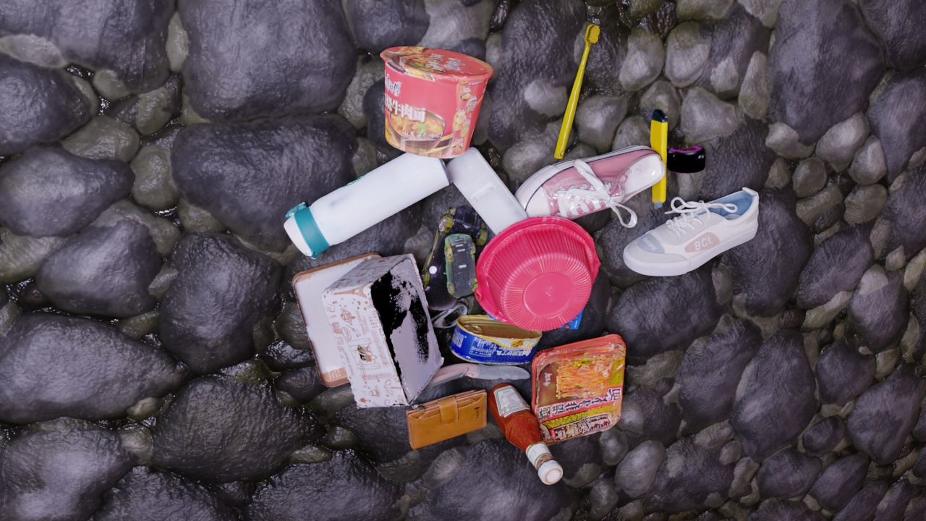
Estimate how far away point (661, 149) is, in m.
1.011
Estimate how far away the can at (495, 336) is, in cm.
102.6
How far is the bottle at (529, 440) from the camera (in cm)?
103.0
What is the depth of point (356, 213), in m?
0.851
